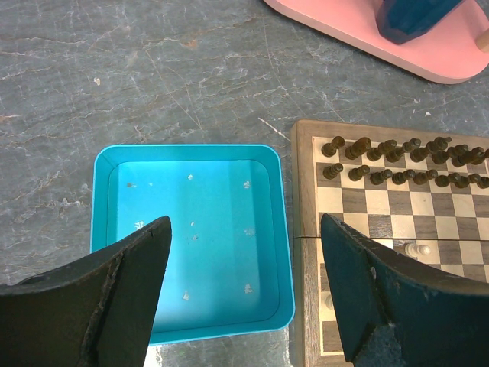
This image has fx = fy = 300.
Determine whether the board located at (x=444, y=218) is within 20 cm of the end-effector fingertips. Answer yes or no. no
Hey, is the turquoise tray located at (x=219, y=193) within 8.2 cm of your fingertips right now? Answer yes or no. no
